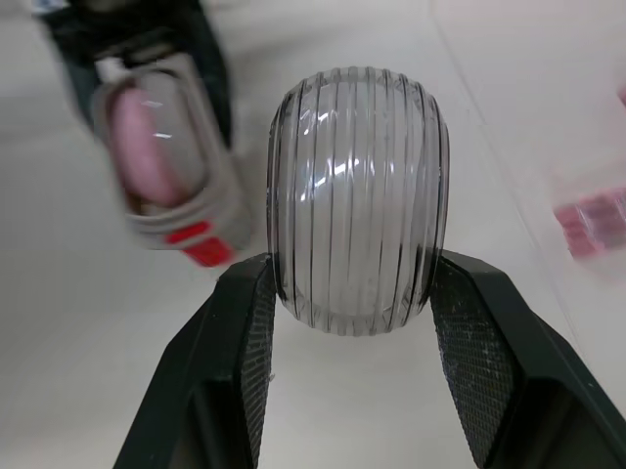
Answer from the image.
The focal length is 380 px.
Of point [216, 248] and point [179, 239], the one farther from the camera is point [216, 248].
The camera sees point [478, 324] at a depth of 6.9 centimeters.
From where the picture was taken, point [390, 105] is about 8.9 centimeters away.
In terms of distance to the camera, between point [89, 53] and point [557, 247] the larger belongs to point [557, 247].
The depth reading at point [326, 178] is 8.5 centimeters.
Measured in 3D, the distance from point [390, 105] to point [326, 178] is 2.4 centimeters.
